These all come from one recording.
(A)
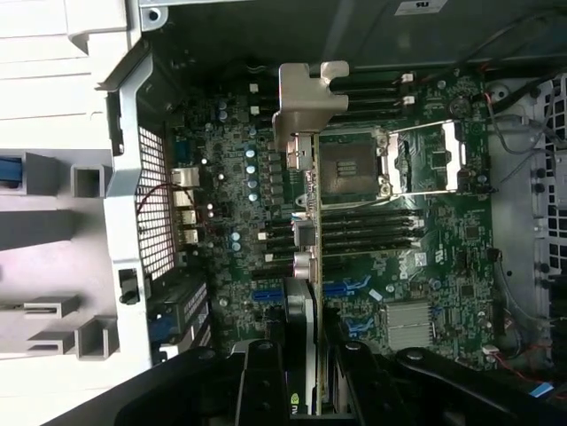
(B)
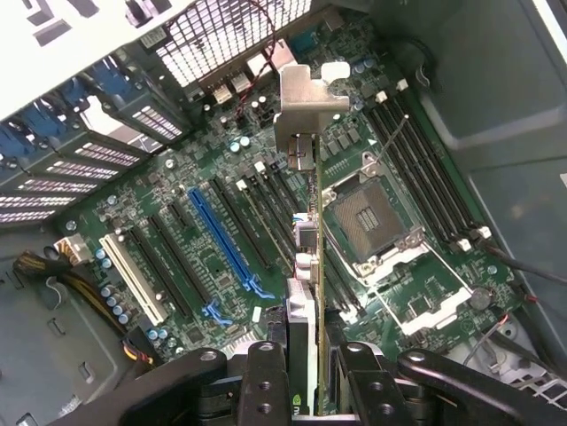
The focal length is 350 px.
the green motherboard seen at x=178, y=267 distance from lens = 11.7 inches
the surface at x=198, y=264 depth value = 11.9 inches
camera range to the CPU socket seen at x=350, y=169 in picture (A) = 13.2 inches
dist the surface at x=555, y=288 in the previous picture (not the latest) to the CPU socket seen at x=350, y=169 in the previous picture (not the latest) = 8.1 inches
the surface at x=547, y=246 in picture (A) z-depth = 14.0 inches
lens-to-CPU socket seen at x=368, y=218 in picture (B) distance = 12.0 inches
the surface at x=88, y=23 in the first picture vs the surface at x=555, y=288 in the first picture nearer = The surface at x=88, y=23 in the first picture
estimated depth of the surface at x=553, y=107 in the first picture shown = 13.3 inches
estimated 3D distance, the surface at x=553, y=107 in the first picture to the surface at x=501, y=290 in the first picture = 7.4 inches
